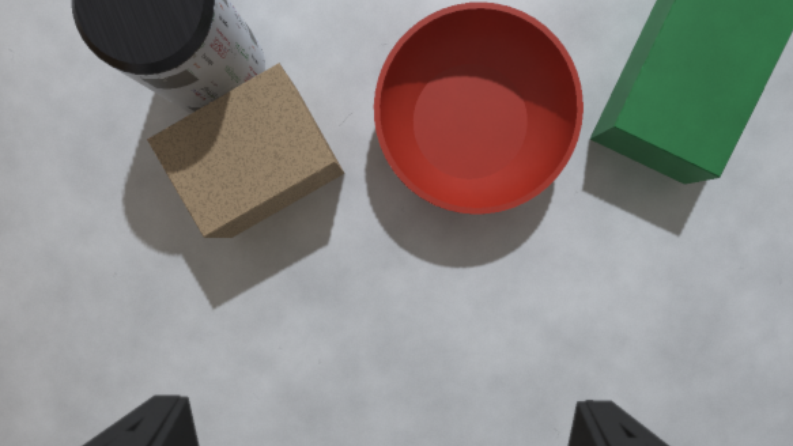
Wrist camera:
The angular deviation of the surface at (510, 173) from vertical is 53°.
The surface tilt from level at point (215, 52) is 90°.
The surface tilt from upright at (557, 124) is 33°.
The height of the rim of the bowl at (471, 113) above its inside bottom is 0.037 metres.
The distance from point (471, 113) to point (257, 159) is 0.154 metres.
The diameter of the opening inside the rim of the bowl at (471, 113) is 0.127 metres.
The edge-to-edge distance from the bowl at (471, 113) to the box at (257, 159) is 0.030 metres.
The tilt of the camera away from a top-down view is 2°.
